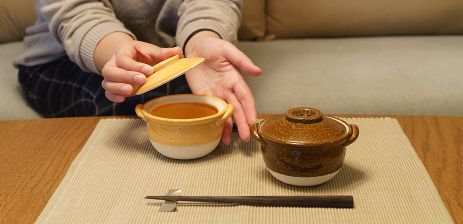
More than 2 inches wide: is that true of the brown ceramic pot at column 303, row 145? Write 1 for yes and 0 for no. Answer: 1
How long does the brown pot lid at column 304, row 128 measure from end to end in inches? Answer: 4.1
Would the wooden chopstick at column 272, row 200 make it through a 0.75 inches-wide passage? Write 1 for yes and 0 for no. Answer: 1
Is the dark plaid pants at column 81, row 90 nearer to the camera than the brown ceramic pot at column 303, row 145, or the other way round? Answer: brown ceramic pot
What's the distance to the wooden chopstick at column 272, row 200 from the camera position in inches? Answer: 20.9
